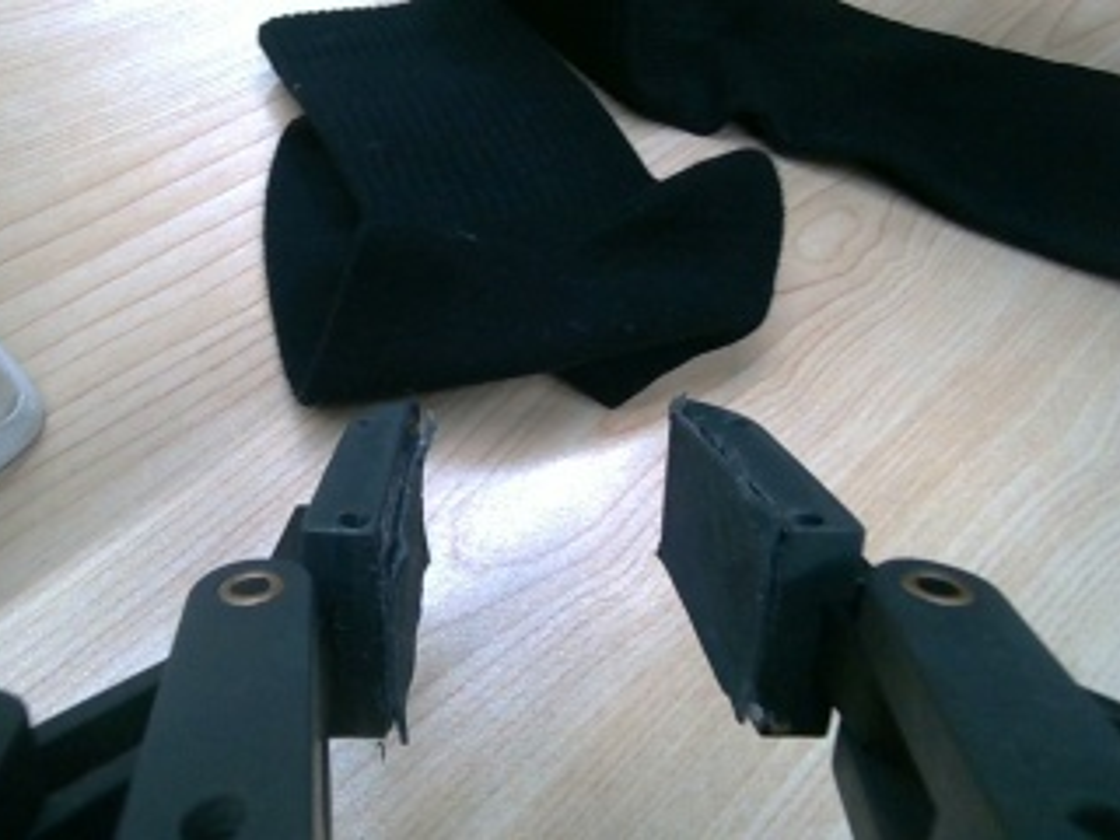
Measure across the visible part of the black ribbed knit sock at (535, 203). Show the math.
Actual size: about 11.7 cm
Edges: (267, 203), (778, 203)
Apparent size = 778 - 267 = 511 px
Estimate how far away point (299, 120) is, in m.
0.19
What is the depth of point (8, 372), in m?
0.14
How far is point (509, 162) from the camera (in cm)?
18.2
